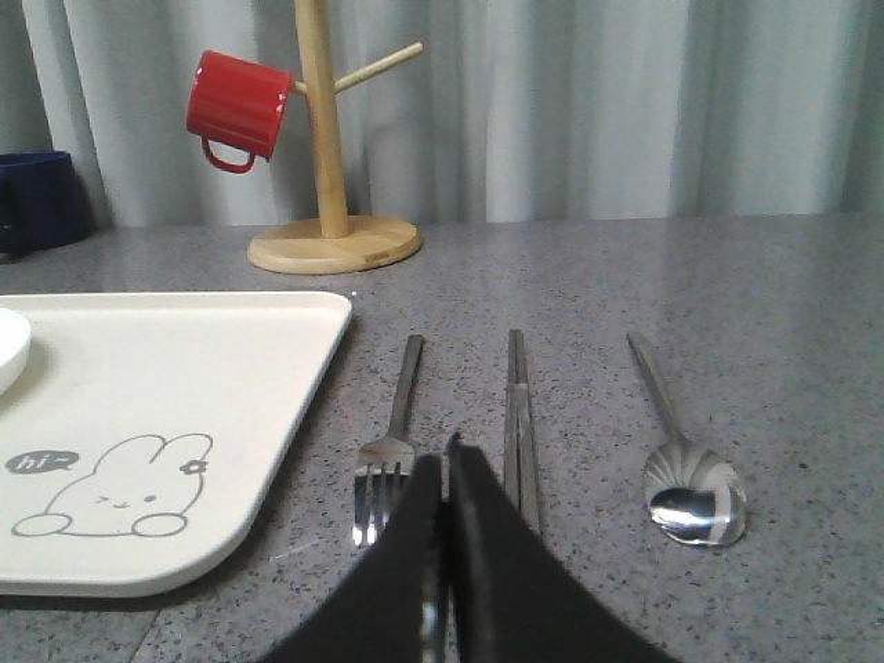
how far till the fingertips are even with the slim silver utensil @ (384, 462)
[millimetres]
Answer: 138 mm
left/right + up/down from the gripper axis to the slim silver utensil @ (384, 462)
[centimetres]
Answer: Left 2.5 cm, down 8.0 cm
